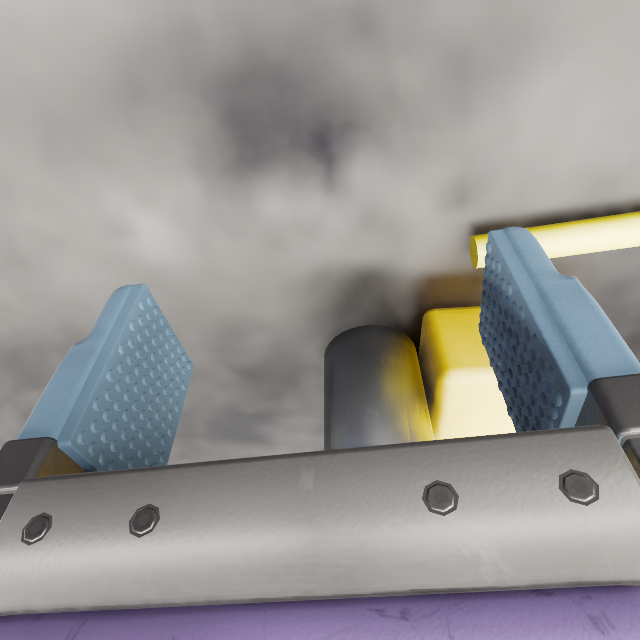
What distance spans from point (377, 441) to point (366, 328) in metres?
0.056

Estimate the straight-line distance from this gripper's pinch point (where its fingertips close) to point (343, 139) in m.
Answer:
0.054

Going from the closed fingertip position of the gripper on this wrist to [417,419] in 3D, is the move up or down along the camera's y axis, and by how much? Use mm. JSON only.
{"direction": "down", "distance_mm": 41}

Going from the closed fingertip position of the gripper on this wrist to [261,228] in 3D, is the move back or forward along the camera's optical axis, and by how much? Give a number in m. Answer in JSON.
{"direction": "forward", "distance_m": 0.028}

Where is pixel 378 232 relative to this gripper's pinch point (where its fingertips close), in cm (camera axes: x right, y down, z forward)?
(2.1, -2.9, 2.9)

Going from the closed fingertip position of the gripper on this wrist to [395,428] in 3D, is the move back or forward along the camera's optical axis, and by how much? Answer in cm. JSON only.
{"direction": "forward", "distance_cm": 2.4}

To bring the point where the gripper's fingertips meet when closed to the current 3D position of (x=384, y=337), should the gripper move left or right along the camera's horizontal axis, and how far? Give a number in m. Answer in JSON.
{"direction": "right", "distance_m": 0.028}

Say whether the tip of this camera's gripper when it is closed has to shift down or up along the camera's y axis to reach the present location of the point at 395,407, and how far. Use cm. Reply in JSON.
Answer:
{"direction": "down", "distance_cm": 3.6}

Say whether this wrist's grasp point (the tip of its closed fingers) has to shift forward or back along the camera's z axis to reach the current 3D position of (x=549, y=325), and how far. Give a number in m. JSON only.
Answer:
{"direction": "back", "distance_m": 0.045}

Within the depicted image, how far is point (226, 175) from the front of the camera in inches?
5.72

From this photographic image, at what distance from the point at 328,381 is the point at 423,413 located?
0.042m

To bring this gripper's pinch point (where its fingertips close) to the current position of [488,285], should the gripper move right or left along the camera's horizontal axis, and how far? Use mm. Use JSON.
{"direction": "right", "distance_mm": 45}

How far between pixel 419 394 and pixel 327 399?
3.8cm

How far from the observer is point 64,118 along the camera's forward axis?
0.436 ft

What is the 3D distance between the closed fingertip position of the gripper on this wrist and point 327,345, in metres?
0.073

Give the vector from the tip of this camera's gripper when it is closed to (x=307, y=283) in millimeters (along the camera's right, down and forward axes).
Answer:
(-5, -11, 46)

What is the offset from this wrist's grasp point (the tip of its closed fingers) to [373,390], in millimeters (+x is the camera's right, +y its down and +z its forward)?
(20, 31, 36)

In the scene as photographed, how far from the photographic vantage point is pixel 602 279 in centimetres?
17.5

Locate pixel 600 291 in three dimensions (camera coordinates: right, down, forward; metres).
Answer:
(0.116, -0.012, 0.179)

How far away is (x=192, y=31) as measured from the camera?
11.7cm
